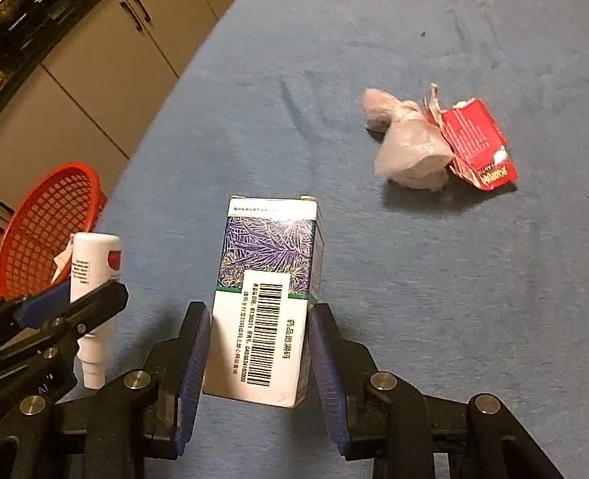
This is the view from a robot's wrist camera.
If you measured from the camera, would the barcode at (265,301) or the torn red wrapper at (476,143) be closer?
the barcode

What's the z-distance of the spot at (78,281) from the camera? Round it.
7 inches

Report the depth value at the spot at (76,335). Round it.
6 inches

Where along the depth axis is the spot at (493,474), counting from the camera? Round it.
2 inches

How far is the spot at (127,143) from me, looking through this camera? Round it.
41 inches

Quick one: depth of the spot at (49,476)? Round it.
2 inches

